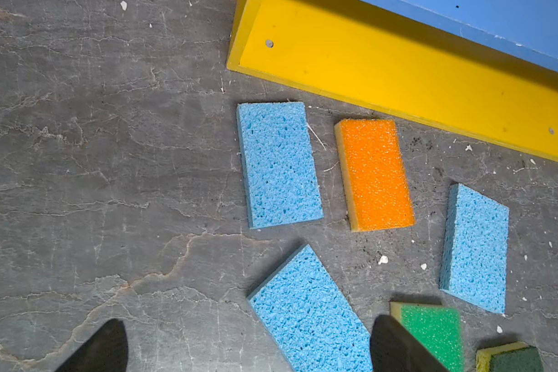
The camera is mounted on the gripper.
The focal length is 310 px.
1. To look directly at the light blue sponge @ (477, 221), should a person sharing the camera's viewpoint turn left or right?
right
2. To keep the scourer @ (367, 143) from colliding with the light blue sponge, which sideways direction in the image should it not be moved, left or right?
right
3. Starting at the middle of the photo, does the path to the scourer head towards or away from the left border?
away from
